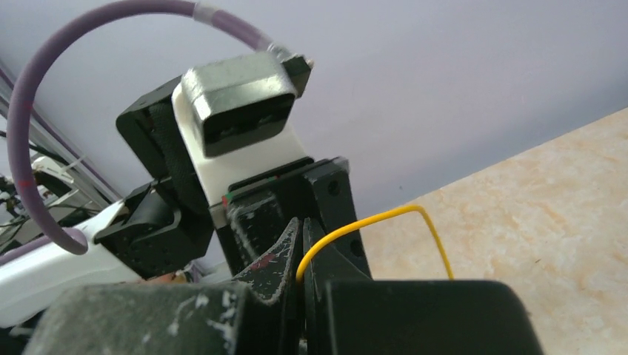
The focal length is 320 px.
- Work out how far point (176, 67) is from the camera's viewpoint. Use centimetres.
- 50.4 centimetres
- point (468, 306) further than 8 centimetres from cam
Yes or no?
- no
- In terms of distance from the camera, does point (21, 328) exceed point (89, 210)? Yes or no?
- no
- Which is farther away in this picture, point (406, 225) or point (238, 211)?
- point (406, 225)
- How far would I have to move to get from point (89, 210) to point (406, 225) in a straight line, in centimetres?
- 60.4 centimetres
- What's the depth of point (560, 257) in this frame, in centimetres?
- 41.2 centimetres
